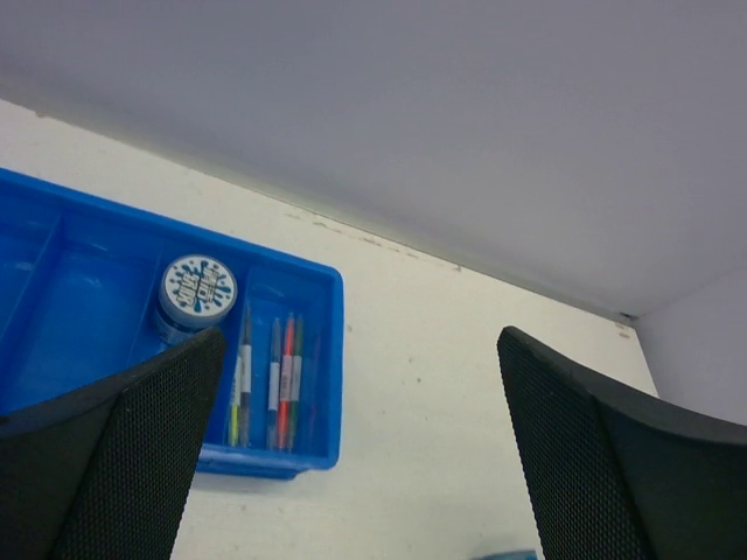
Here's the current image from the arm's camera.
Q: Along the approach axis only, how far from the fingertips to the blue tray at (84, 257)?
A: Roughly 9 inches ahead of the tips.
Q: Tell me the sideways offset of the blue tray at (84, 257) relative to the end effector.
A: That's 11 inches left.
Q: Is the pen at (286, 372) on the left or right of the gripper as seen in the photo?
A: Left for the pen at (286, 372).
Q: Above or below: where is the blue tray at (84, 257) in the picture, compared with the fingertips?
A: In the picture, the blue tray at (84, 257) is above the fingertips.
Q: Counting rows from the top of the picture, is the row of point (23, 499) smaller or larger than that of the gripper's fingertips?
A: The row number is larger for point (23, 499).
